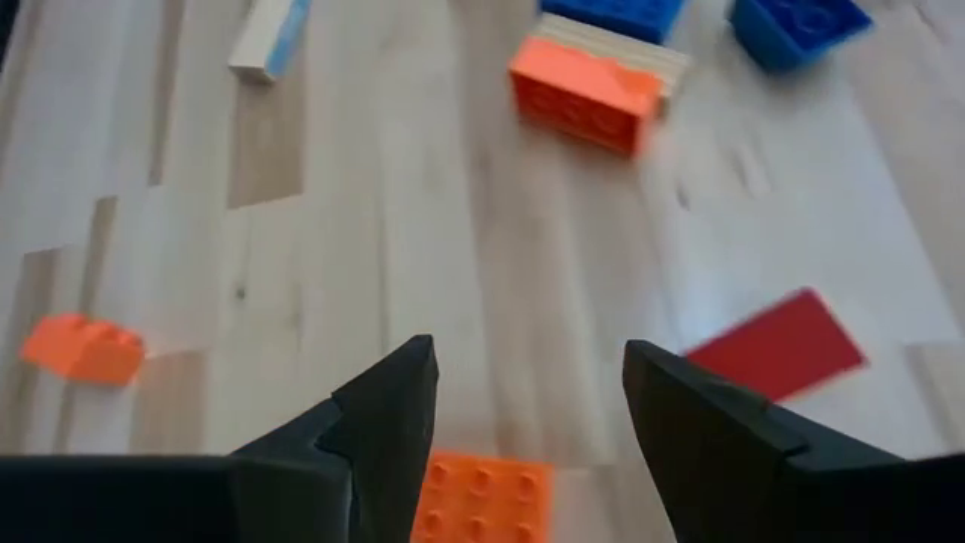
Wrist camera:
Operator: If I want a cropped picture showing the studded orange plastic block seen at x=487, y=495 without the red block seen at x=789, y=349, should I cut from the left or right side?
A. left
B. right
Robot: B
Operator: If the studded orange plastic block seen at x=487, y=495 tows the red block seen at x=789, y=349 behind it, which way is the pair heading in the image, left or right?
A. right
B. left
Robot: B
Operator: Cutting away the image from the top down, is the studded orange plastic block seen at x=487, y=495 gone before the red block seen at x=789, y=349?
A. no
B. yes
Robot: A
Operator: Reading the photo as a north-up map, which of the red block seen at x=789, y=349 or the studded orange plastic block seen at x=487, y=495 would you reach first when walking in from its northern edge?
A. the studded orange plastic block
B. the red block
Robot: B
